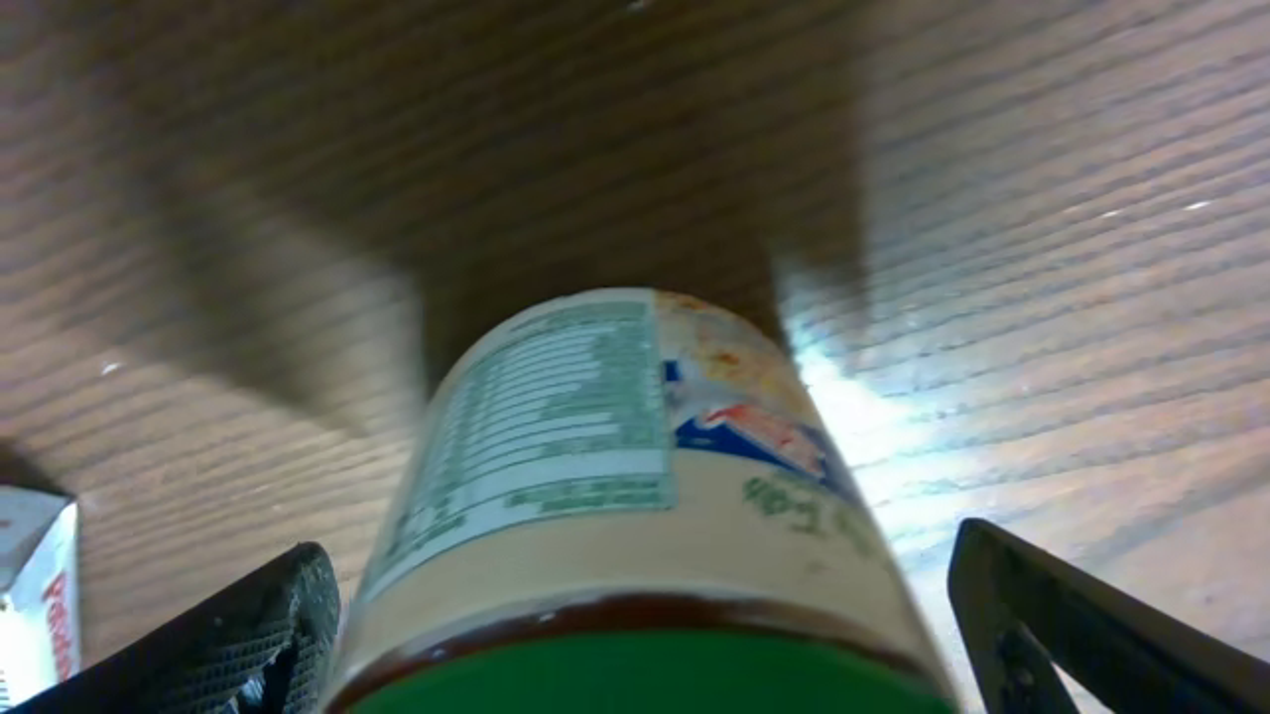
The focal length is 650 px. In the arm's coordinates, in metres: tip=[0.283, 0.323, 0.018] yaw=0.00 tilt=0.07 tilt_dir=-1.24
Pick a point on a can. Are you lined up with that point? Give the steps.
Can: at (632, 564)
Spot straight below the gripper: (625, 465)
Gap right in the image: about 0.000 m
Gap up in the image: about 0.037 m, ignoring height (the point only appears below the landing spot because of the viewpoint)
Image right, in the arm's axes = (cos(yaw), sin(yaw)) = (cos(0.00), sin(0.00)) = (1.000, 0.000)
Image up, in the arm's axes = (-sin(yaw), cos(yaw)) = (0.000, 1.000)
Move = gap right * image right + gap up * image up = 0.000 * (1.000, 0.000) + 0.037 * (0.000, 1.000) = (0.000, 0.037) m
Goal = tip + move = (0.283, 0.323) + (0.000, 0.037) = (0.283, 0.360) m
Distance to move = sqrt(0.000^2 + 0.037^2) = 0.037 m
Lined up (within 0.02 m)? 0.037 >= 0.02, so no
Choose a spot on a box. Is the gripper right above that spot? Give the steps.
Box: at (36, 514)
Spot straight below the gripper: (625, 465)
Gap right in the image: about -0.105 m
Gap up in the image: about -0.004 m
Image right, in the arm's axes = (cos(yaw), sin(yaw)) = (cos(0.00), sin(0.00)) = (1.000, 0.000)
Image up, in the arm's axes = (-sin(yaw), cos(yaw)) = (0.000, 1.000)
Move = gap right * image right + gap up * image up = -0.105 * (1.000, 0.000) + (-0.004) * (0.000, 1.000) = (-0.105, -0.004) m
Goal = tip + move = (0.283, 0.323) + (-0.105, -0.004) = (0.178, 0.319) m
Distance to move = sqrt((-0.105)^2 + (-0.004)^2) = 0.105 m
Lined up (within 0.02 m)? 0.105 >= 0.02, so no
